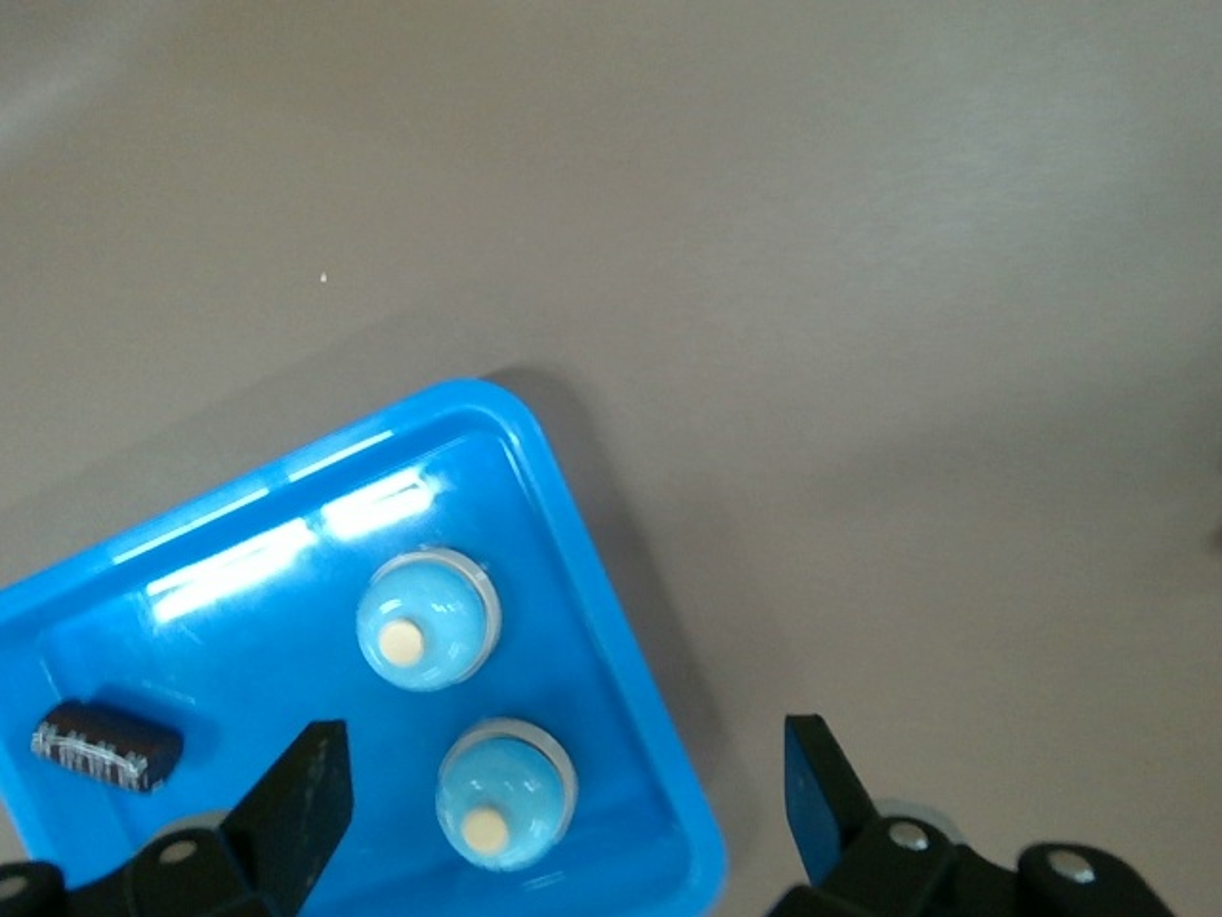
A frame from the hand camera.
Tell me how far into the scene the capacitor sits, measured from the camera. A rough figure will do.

about 14 inches

